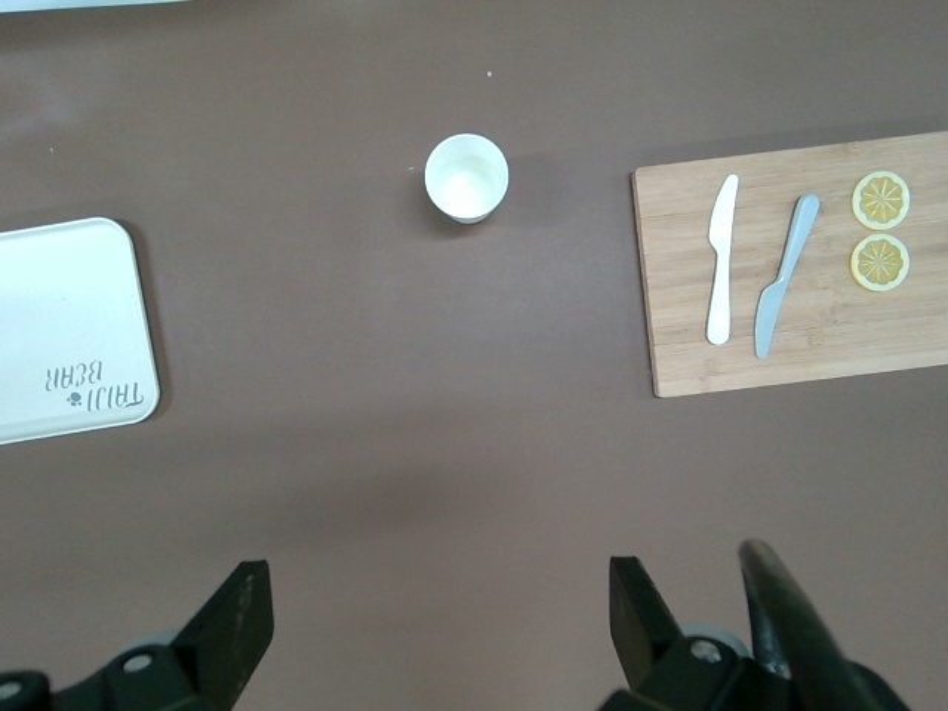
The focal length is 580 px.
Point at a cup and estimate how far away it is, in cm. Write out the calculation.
Location: (465, 169)
Endpoints: (437, 206), (495, 147)
Apparent span = sqrt((495 - 437)**2 + (206 - 147)**2) = 83 px
Real span ~ 8.3 cm
Distance from the camera = focal length * real span / apparent span = 580 * 8.3 / 83 = 58.0 cm
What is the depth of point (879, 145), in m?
0.58
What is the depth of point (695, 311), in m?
0.59
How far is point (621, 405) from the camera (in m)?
0.61
